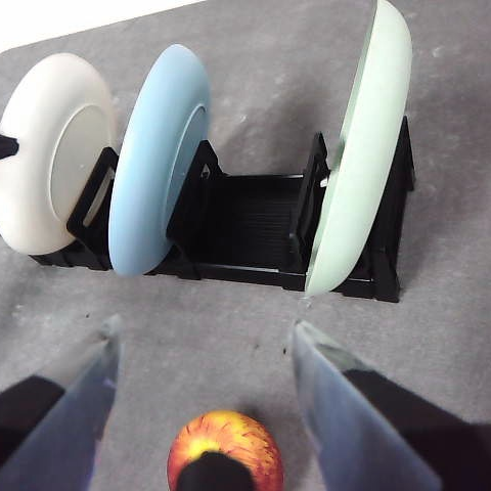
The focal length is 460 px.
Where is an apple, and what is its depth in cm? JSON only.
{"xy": [230, 434], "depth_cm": 29.0}
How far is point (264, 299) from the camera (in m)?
0.40
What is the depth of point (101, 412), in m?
0.11
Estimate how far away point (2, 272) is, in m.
0.57
